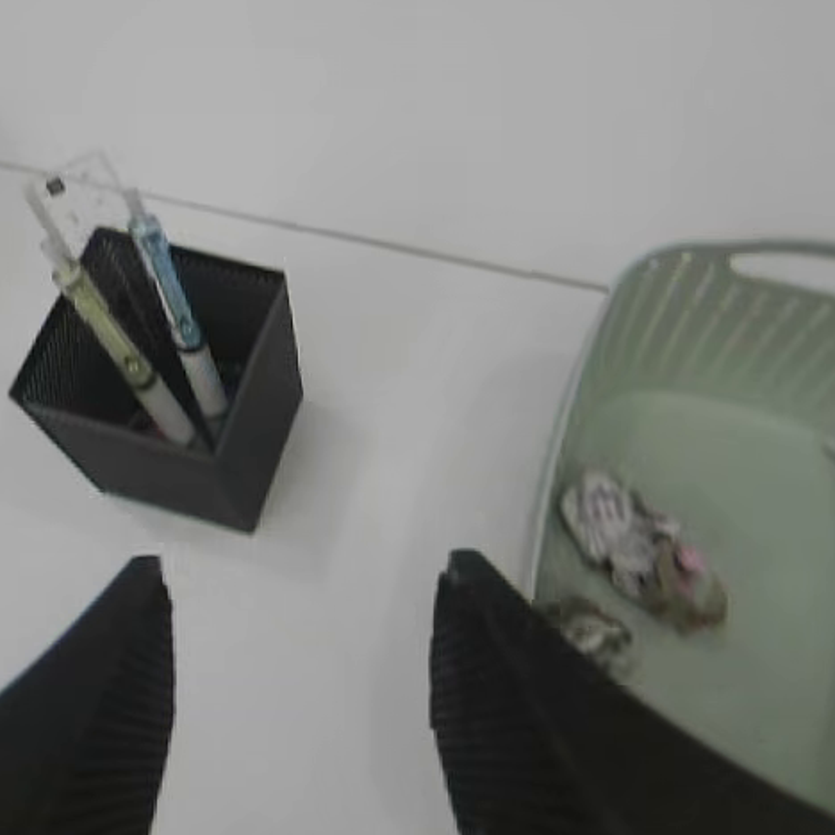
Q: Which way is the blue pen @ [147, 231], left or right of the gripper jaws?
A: left
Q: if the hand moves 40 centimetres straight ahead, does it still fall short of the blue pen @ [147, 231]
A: no
